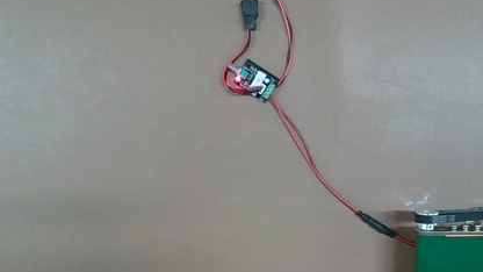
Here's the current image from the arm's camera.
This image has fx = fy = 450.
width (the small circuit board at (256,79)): 4.8 centimetres
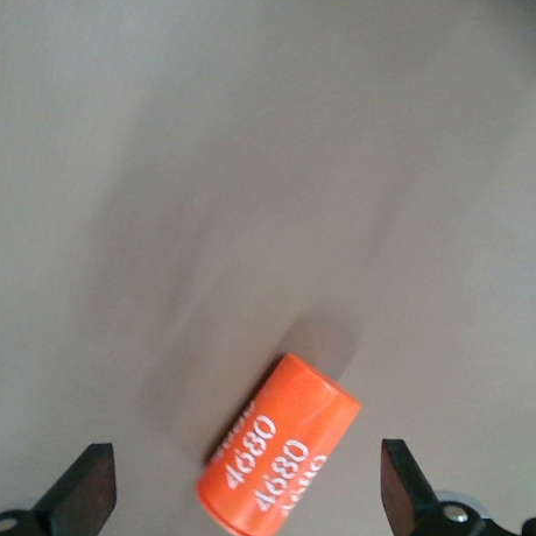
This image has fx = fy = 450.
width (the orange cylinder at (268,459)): 4.6 centimetres
